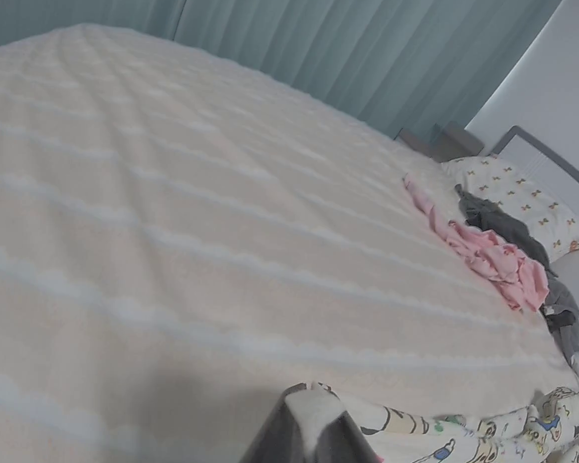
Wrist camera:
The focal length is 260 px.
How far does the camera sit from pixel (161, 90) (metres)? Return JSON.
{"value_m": 0.430}
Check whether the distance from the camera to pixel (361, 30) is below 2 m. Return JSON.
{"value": true}
